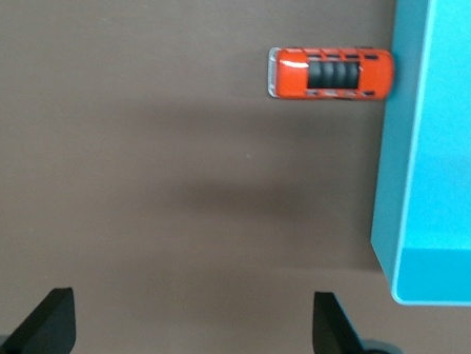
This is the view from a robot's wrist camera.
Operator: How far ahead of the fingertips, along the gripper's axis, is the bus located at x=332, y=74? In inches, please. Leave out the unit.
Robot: 9.3
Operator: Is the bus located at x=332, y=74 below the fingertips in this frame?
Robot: nope
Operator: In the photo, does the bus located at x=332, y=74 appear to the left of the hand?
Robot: nope
